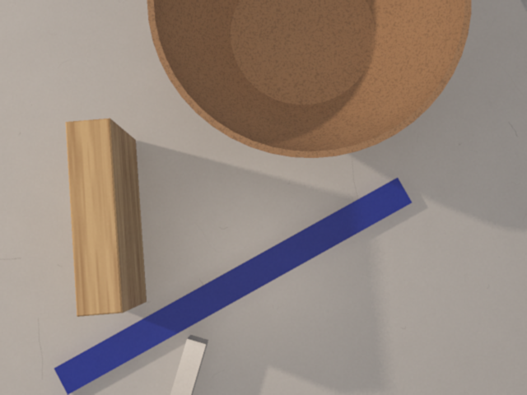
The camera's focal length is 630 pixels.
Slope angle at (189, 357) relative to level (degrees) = 0
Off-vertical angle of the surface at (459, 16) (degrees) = 18
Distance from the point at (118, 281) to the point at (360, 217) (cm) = 16
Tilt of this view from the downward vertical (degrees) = 5
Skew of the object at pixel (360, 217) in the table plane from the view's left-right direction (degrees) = 29
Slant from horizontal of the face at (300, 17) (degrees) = 0
